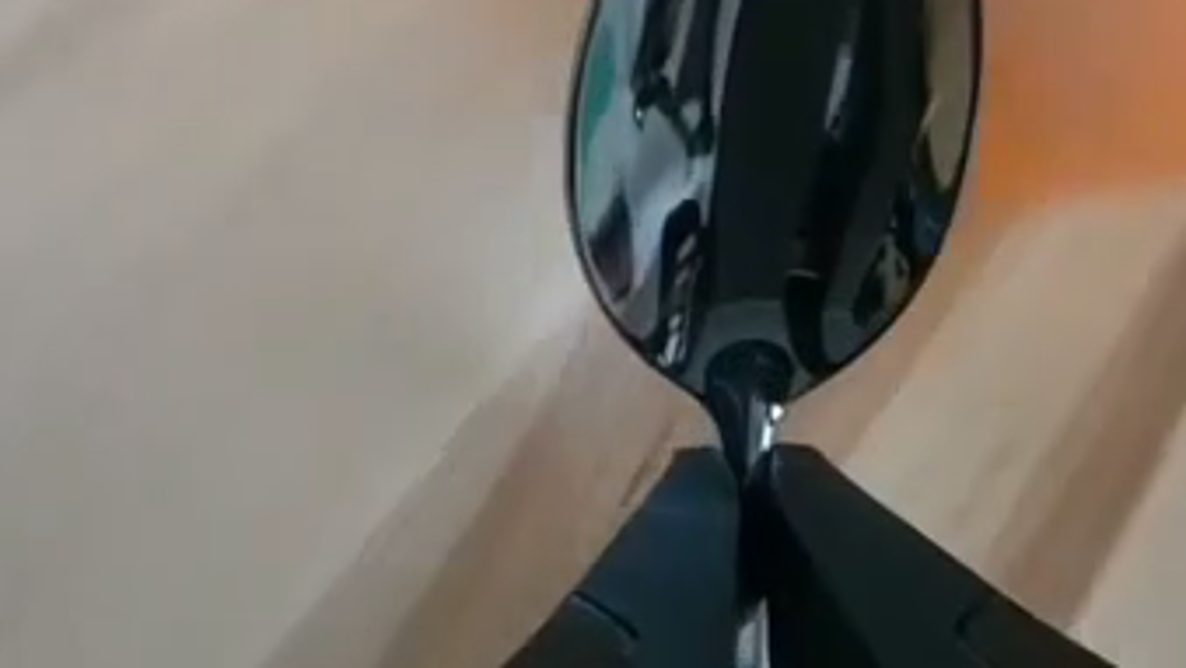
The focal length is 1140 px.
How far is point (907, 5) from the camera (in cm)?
10.8
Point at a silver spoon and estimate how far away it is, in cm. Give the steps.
Position in the image: (774, 71)
Edge pixels: (579, 66), (965, 180)
Apparent size = √((965 - 579)² + (180 - 66)²) = 402 px
Actual size ≈ 3.9 cm
Depth = focal length · actual size / apparent size = 1140 · 3.9 / 402 = 11.1 cm
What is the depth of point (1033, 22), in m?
0.185
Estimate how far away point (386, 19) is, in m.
0.145
